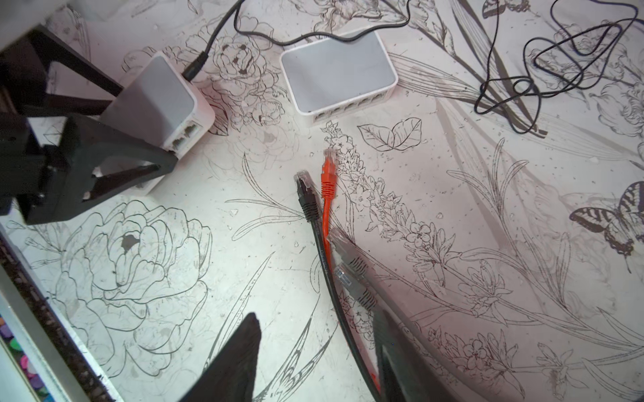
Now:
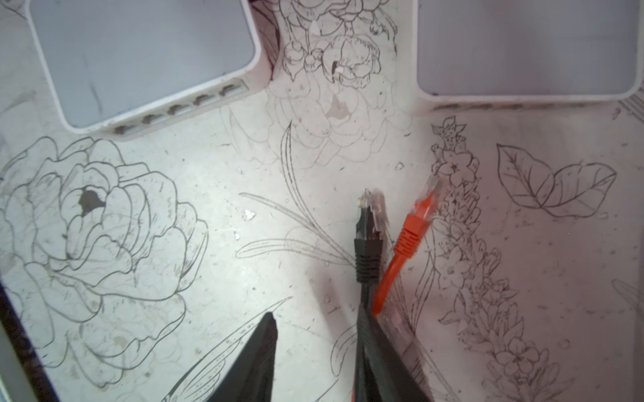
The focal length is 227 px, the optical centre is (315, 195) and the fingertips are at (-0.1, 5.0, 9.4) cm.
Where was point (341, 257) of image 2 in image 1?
[296, 215]
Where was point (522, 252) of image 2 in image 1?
[394, 174]
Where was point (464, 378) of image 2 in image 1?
[395, 259]
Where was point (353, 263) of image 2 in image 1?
[304, 216]
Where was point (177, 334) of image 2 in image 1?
[205, 309]
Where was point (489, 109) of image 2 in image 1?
[342, 110]
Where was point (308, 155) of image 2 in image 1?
[259, 166]
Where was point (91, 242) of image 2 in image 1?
[133, 269]
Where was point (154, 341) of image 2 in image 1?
[189, 321]
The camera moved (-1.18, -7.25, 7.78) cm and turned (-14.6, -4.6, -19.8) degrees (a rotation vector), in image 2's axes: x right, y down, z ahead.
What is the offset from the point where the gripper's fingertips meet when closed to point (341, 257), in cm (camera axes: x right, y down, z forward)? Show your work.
Same point in image 1: (296, 215)
Lens distortion: small
With the camera's turn undone = (296, 215) rotated by (14.6, 4.6, 19.8) degrees = (318, 153)
Shift in y = 153 - 257 = -104 px
Pixels from centre = 153 - 195 = -42 px
Depth = (focal length × move down - pixels from centre × move ahead) / shift = (227 × (-7.25) - (-42) × 7.78) / (-104) = (-1645.75 - (-326.76)) / (-104) = -1318.99 / (-104) = 12.7 cm
Right of the camera ≈ 1.5 cm
Down from the camera ≈ 3.3 cm
From the fingertips = (right, down, depth) - fingertips = (1.5, 3.3, 12.7) - (-0.1, 5.0, 9.4) = (1.6, -1.7, 3.3) cm
Between the fingers? no
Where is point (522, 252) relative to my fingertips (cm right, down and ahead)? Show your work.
Same point in image 1: (394, 174)
Lens distortion: small
With the camera's turn undone = (394, 174) rotated by (14.6, 4.6, 19.8) degrees = (432, 147)
Shift in y = 147 - 252 = -105 px
Pixels from centre = 147 - 195 = -48 px
Depth = (focal length × move down - pixels from centre × move ahead) / shift = (227 × (-7.25) - (-48) × 7.78) / (-105) = (-1645.75 - (-373.44)) / (-105) = -1272.31 / (-105) = 12.1 cm
Right of the camera ≈ 11.0 cm
Down from the camera ≈ 2.9 cm
From the fingertips = (right, down, depth) - fingertips = (11.0, 2.9, 12.1) - (-0.1, 5.0, 9.4) = (11.1, -2.1, 2.7) cm
Between the fingers? no
